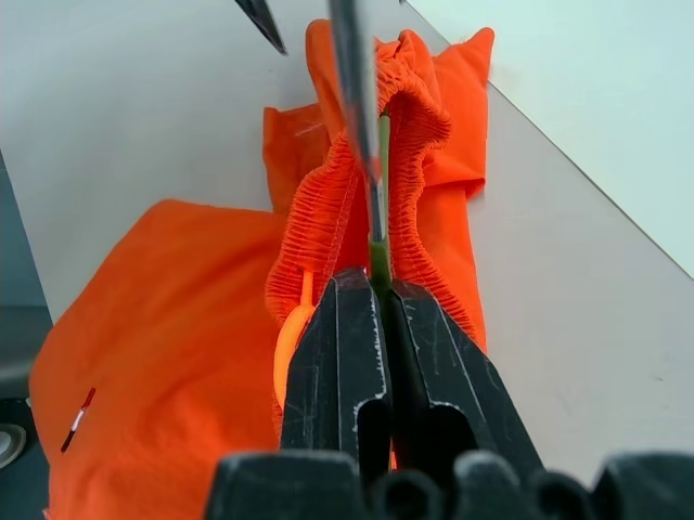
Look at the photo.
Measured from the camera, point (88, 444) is 223 millimetres away.
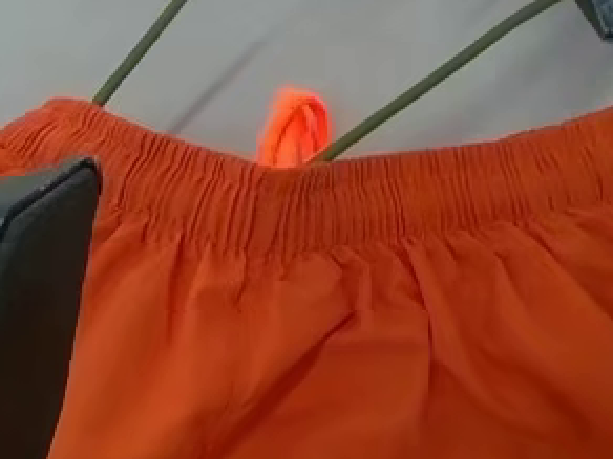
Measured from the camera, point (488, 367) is 230 millimetres away.
